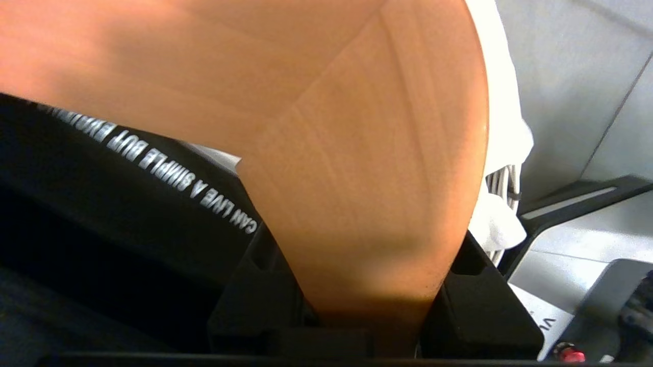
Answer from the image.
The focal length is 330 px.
Depth estimate for point <611, 268>, please.
39.5cm
Guess how far point <522, 264> is from the lens.
38.6cm
Which of these is closer to the viewer: point <530, 84> or point <626, 297>?
point <626, 297>
Tell me how far into the scene point <599, 285> sits, measured from the camera.
40.0cm
From the camera, how far is point <518, 279>?
38.7cm
How far away from the viewer does point <511, 188> sit?
29.0cm
What's the length of the vector from point <518, 279> to point <511, 188>?
15.6cm
Please compute the straight-line distance between point <522, 264> and point <599, 285>.
10.5cm
